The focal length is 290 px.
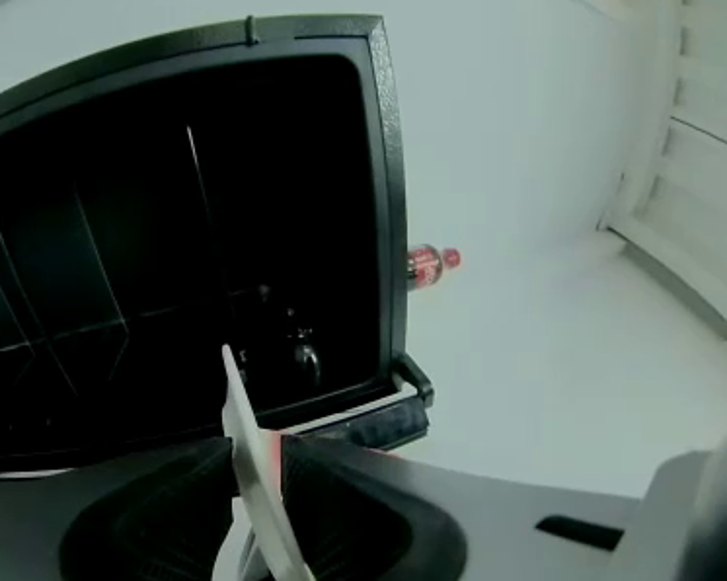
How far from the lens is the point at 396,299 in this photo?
1.027ft

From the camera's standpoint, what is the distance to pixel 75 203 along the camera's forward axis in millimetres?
315

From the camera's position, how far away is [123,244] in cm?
38.7

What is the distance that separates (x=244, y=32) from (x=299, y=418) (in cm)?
35.9

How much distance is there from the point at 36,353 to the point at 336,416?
58.6 cm

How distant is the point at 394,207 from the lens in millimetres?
271

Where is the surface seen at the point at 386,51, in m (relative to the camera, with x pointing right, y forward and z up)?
(0.032, 0.213, 0.196)

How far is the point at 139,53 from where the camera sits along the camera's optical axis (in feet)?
0.433

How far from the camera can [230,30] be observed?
15.6 centimetres

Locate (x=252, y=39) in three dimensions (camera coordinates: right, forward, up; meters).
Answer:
(-0.067, 0.166, 0.186)

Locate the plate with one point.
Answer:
[262, 500]

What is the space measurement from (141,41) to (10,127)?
125 mm

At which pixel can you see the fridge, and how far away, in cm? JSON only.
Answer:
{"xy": [90, 273], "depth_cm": 37.2}

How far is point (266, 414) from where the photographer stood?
0.966ft

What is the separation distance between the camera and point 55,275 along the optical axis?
13.19 inches

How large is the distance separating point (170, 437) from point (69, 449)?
0.135 meters
